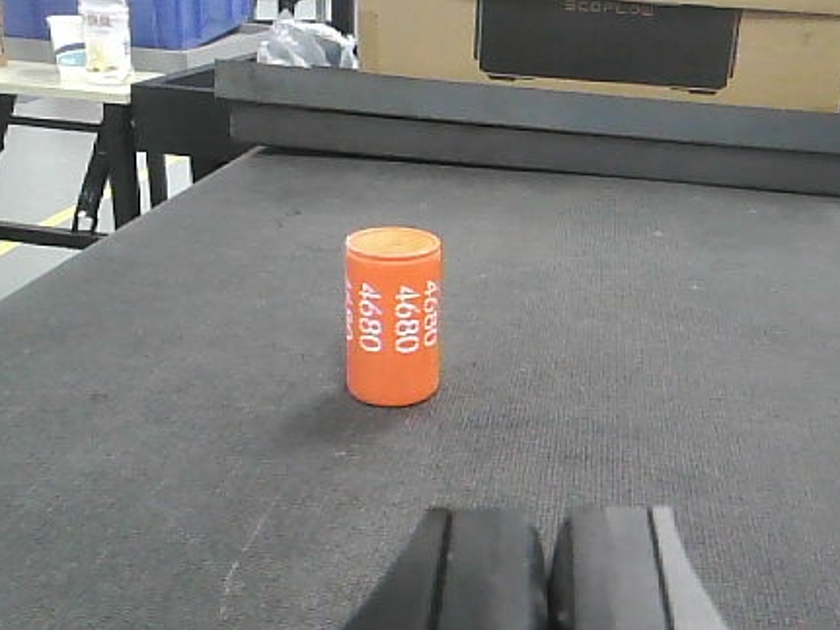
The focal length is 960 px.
Q1. How far is the orange cylinder from me, looking through this camera?
a. 43.5 centimetres b. 82.0 centimetres
A1. a

Q2. Do you know how wide the orange cylinder is?
a. 4.3 centimetres b. 1.9 centimetres c. 1.3 centimetres d. 2.8 centimetres
A2. a

Q3. From the image, estimate how long the orange cylinder really is.
a. 4.1 centimetres b. 8.5 centimetres
A3. b

